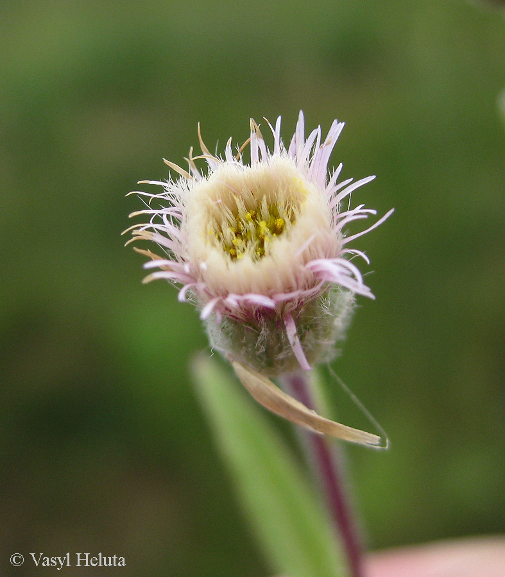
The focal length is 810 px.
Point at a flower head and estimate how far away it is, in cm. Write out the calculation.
Pixel: (264, 256)
Endpoints: (230, 140), (312, 427)
Apparent size = √((312 - 230)² + (427 - 140)²) = 298 px
Actual size ≈ 1.7 cm
Distance from the camera = focal length · actual size / apparent size = 810 · 1.7 / 298 = 4.6 cm
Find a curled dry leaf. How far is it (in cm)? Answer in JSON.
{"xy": [298, 408], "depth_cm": 4.4}
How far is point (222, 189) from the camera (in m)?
0.047
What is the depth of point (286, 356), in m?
0.047
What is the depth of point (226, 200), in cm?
4.7
